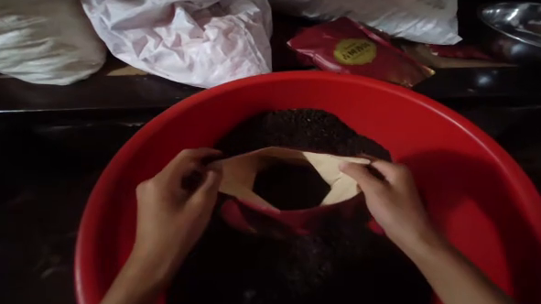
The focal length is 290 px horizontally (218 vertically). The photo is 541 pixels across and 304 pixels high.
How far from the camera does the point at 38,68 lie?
2.136 ft

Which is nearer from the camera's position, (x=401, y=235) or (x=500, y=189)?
(x=401, y=235)

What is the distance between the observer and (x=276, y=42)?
35.42 inches

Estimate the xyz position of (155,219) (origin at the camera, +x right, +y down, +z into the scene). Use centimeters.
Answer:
(-10.2, 7.6, 29.3)

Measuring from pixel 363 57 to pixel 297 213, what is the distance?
537mm

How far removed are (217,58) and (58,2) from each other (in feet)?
1.194

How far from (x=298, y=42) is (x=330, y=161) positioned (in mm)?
479

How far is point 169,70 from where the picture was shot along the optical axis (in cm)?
66.1

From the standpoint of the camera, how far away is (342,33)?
650mm

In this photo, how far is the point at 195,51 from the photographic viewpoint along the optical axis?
1.966 feet

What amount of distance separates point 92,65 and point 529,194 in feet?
3.108

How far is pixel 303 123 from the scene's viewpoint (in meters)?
0.652

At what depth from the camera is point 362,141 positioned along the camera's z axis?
0.693 m

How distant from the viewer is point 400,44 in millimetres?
772

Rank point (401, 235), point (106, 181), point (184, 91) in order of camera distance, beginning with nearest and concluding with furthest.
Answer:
1. point (401, 235)
2. point (106, 181)
3. point (184, 91)

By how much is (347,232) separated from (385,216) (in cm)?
31.3

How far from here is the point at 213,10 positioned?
675mm

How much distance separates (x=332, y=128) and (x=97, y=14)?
61.1cm

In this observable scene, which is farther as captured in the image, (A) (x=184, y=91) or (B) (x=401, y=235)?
(A) (x=184, y=91)

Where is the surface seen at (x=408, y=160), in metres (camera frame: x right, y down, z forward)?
(0.329, 0.026, 0.688)

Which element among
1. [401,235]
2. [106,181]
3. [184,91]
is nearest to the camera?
[401,235]

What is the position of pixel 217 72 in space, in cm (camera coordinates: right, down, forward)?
(-11.7, -23.1, 61.3)
